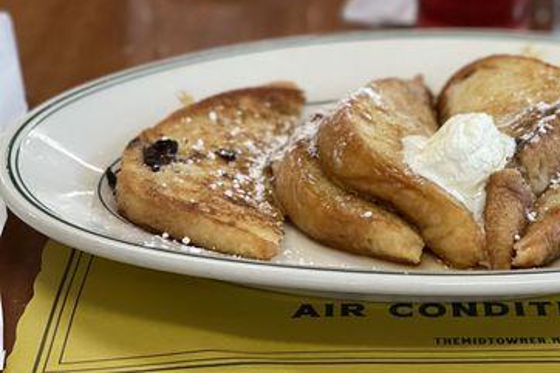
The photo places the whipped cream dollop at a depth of 78.9cm.
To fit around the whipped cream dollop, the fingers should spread 4.5cm.
